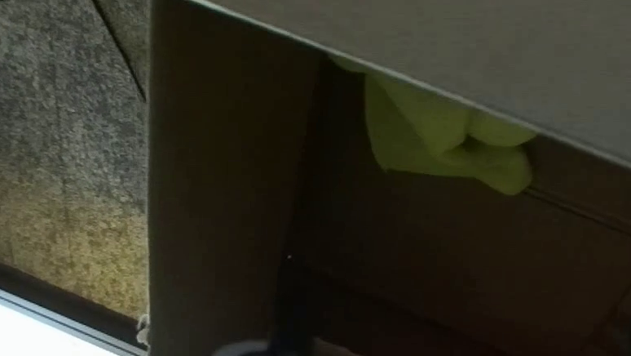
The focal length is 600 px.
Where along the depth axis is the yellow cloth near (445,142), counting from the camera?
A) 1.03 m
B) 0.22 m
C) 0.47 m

C

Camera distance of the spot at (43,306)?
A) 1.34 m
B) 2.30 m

B

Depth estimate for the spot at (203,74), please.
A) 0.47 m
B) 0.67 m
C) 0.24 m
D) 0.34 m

C

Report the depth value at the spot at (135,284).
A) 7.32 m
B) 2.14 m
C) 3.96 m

B

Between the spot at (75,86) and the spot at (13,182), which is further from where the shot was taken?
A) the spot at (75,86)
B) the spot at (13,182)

B

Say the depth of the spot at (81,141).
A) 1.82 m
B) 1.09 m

A

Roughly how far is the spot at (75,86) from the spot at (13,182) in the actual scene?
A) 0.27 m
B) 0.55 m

B

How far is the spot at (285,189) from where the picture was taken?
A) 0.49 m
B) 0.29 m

A

